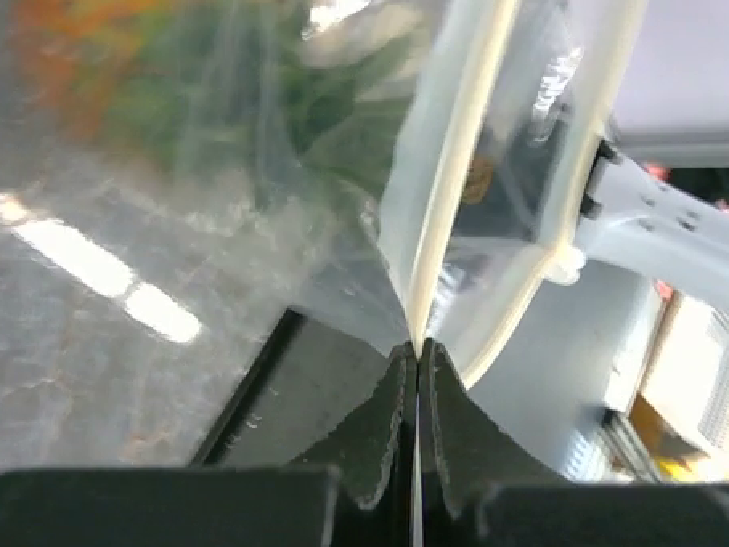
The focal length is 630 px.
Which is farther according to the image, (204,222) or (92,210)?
(204,222)

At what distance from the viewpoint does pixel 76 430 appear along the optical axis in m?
0.345

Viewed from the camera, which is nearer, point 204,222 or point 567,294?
point 204,222

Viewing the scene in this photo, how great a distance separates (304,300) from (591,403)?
51.6 centimetres

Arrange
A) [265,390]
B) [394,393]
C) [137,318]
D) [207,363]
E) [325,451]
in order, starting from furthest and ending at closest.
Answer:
[265,390]
[207,363]
[137,318]
[394,393]
[325,451]

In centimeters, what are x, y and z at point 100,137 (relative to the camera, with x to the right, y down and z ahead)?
(-13.7, -7.1, 34.0)

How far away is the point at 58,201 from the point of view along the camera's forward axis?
329 millimetres

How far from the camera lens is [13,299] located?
1.046 feet

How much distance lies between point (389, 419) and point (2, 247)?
28.2cm

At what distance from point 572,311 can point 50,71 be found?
23.73 inches

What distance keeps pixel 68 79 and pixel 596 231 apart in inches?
12.45

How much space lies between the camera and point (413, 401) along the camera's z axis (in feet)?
0.347

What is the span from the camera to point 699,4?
1.936 ft

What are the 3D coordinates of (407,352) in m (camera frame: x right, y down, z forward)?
(0.009, 0.016, 0.130)

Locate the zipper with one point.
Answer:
(456, 149)

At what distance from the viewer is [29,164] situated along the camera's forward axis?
31.9 centimetres

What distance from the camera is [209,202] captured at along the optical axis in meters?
0.387

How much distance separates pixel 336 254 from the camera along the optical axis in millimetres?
455
